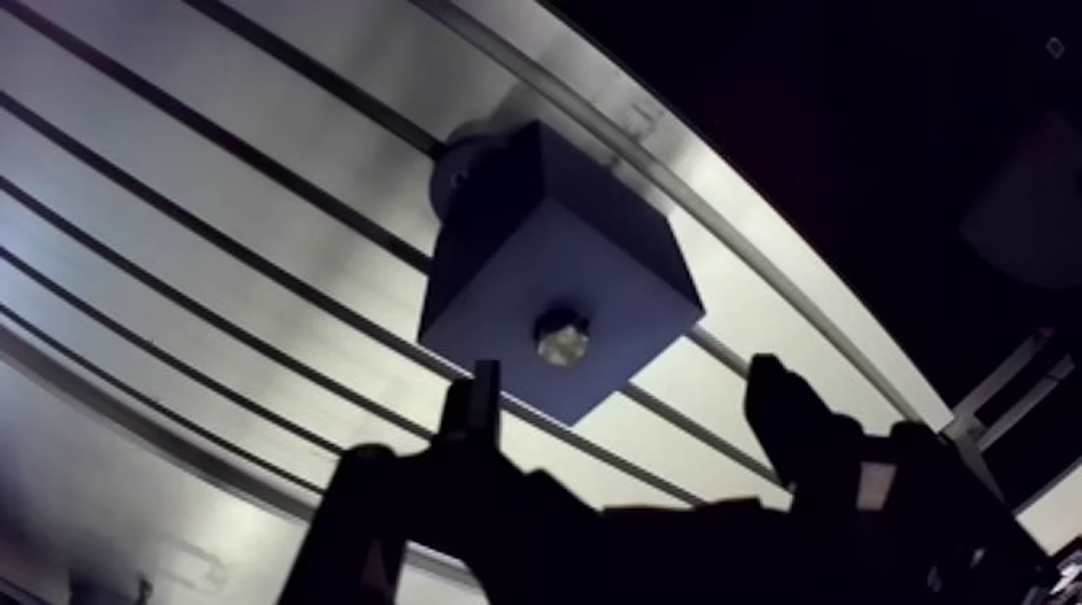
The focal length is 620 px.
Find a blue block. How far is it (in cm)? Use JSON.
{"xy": [554, 242], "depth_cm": 19.6}
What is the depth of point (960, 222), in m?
1.055
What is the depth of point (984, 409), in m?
1.761
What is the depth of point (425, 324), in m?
0.223
